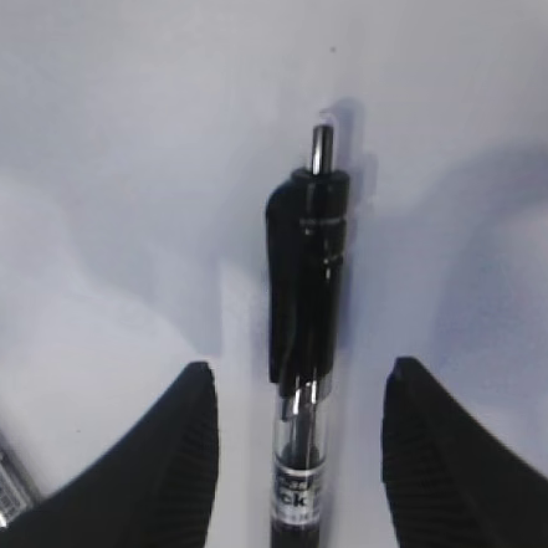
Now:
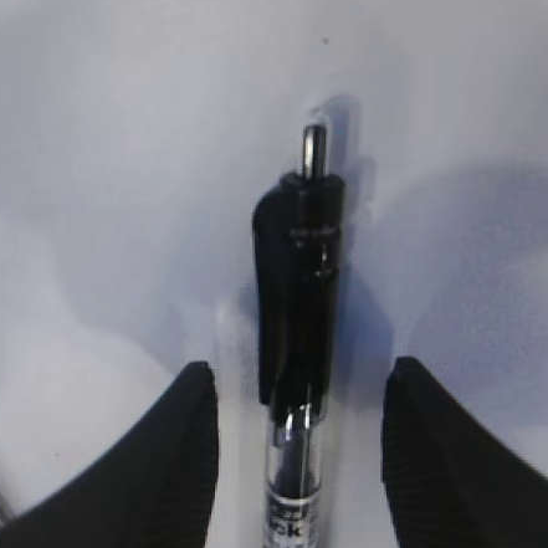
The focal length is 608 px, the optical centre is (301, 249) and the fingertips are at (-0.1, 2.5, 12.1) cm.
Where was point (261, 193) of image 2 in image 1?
[274, 186]
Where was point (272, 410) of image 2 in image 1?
[281, 388]
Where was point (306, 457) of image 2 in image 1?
[312, 431]
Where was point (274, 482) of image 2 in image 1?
[281, 455]
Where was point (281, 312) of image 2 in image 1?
[290, 294]
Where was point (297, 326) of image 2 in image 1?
[305, 307]
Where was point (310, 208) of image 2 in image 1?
[318, 199]
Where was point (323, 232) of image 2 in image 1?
[330, 222]
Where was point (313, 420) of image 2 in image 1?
[319, 396]
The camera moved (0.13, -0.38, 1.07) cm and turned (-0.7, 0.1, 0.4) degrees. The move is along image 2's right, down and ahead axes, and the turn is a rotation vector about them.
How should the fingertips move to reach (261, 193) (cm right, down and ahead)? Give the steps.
Same point in image 1: (274, 186)
Lens distortion: small
Corrected for the turn = (274, 186) rotated by (0.7, -0.1, -0.4) degrees = (272, 179)
Shift in y = 179 - 193 = -14 px
Pixels from centre = 179 - 249 = -70 px
Depth = (focal length * move down - pixels from centre * move ahead) / shift = (608 * (-0.38) - (-70) * 1.07) / (-14) = (-231.04 - (-74.9)) / (-14) = -156.14 / (-14) = 11.2 cm
Right of the camera = (x - centre x) * depth / focal length = (261 - 301) * 11.2 / 608 = -0.7 cm
Down from the camera = (y - centre y) * depth / focal length = (193 - 249) * 11.2 / 608 = -1.0 cm
Offset = (right, down, depth) - fingertips = (-0.7, -1.0, 11.2) - (-0.1, 2.5, 12.1) = (-0.6, -3.5, -0.9) cm
Would the fingertips close on that exact spot? no
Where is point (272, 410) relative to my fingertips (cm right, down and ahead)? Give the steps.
Same point in image 1: (281, 388)
Lens distortion: small
Corrected for the turn = (281, 388) rotated by (0.7, -0.1, -0.4) degrees = (281, 380)
Shift in y = 380 - 410 = -30 px
Pixels from centre = 380 - 249 = 131 px
Depth = (focal length * move down - pixels from centre * move ahead) / shift = (608 * (-0.38) - 131 * 1.07) / (-30) = (-231.04 - 140.17) / (-30) = -371.21 / (-30) = 12.4 cm
Right of the camera = (x - centre x) * depth / focal length = (272 - 301) * 12.4 / 608 = -0.6 cm
Down from the camera = (y - centre y) * depth / focal length = (410 - 249) * 12.4 / 608 = 3.3 cm
Offset = (right, down, depth) - fingertips = (-0.6, 3.3, 12.4) - (-0.1, 2.5, 12.1) = (-0.5, 0.8, 0.3) cm
Would the fingertips close on that exact spot? yes
